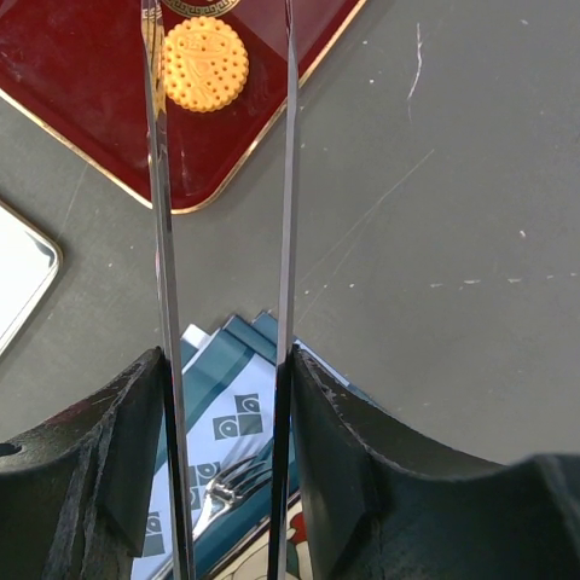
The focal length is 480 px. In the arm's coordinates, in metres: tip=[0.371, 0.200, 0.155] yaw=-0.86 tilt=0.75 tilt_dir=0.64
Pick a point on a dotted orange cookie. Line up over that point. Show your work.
Dotted orange cookie: at (208, 65)
Spot straight below the gripper: (215, 299)
Gap right in the image ≈ -0.004 m
Gap up in the image ≈ 0.127 m
Image right, in the arm's axes = (cos(yaw), sin(yaw)) = (cos(-0.86), sin(-0.86)) = (0.652, -0.758)
Image up, in the arm's axes = (-sin(yaw), cos(yaw)) = (0.758, 0.652)
Move = gap right * image right + gap up * image up = -0.004 * (0.652, -0.758) + 0.127 * (0.758, 0.652) = (0.094, 0.086) m
New position = tip + move = (0.371, 0.200) + (0.094, 0.086) = (0.465, 0.286) m
Length of the move = sqrt(0.094^2 + 0.086^2) = 0.127 m
Lined up to begin with (within 0.02 m)? 0.127 >= 0.02, so no
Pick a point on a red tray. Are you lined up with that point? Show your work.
Red tray: at (63, 59)
Spot straight below the gripper: (215, 299)
Gap right in the image ≈ -0.082 m
Gap up in the image ≈ 0.133 m
Image right, in the arm's axes = (cos(yaw), sin(yaw)) = (cos(-0.86), sin(-0.86)) = (0.652, -0.758)
Image up, in the arm's axes = (-sin(yaw), cos(yaw)) = (0.758, 0.652)
Move = gap right * image right + gap up * image up = -0.082 * (0.652, -0.758) + 0.133 * (0.758, 0.652) = (0.047, 0.149) m
New position = tip + move = (0.371, 0.200) + (0.047, 0.149) = (0.418, 0.349) m
Length of the move = sqrt(0.047^2 + 0.149^2) = 0.156 m
Lined up (within 0.02 m)? 0.156 >= 0.02, so no
